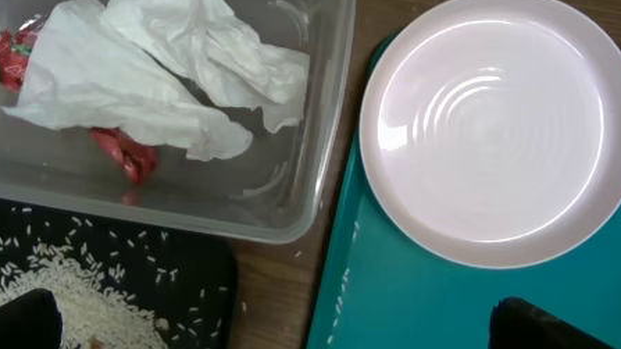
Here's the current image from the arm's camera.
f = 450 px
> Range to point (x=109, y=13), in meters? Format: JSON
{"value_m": 0.294}
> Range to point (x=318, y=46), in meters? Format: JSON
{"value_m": 0.333}
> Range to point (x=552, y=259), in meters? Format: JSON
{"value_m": 0.320}
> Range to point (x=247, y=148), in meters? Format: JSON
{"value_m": 0.329}
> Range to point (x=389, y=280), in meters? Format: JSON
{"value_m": 0.334}
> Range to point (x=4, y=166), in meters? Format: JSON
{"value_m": 0.321}
